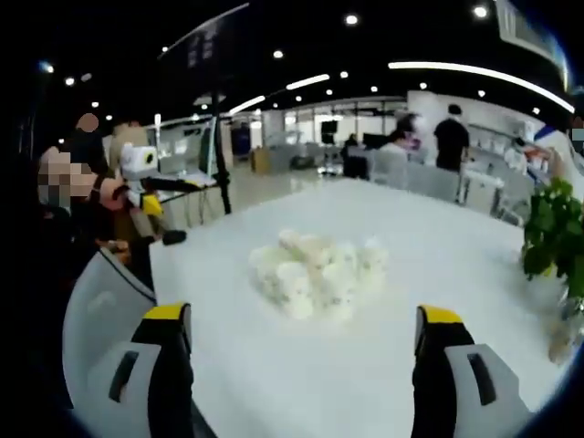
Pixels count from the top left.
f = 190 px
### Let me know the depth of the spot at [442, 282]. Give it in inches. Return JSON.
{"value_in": 13}

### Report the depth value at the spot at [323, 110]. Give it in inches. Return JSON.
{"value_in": 193}

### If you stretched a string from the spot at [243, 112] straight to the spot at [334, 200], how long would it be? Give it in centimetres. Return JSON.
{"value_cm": 523}

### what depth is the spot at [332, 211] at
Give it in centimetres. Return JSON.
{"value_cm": 76}

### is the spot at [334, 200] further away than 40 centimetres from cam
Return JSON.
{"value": true}

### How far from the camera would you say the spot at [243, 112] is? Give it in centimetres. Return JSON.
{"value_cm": 471}

